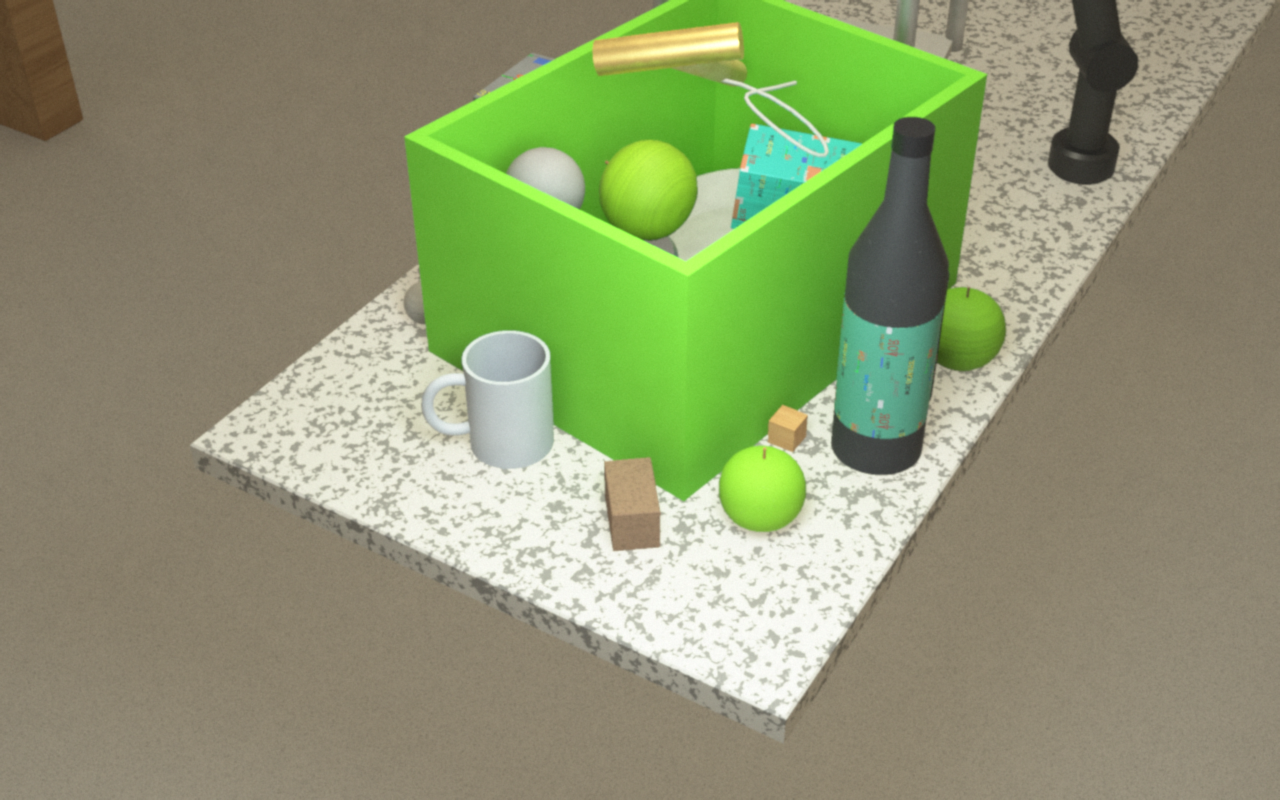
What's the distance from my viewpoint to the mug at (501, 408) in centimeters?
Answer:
126
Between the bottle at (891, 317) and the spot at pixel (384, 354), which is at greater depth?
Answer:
spot at pixel (384, 354)
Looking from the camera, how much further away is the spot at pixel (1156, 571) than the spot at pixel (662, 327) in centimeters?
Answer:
111
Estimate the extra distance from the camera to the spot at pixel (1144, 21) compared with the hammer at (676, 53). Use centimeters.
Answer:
75
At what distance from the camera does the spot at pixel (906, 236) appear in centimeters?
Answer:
116
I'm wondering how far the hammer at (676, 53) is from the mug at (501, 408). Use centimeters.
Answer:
31
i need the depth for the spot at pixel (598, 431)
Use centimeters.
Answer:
130
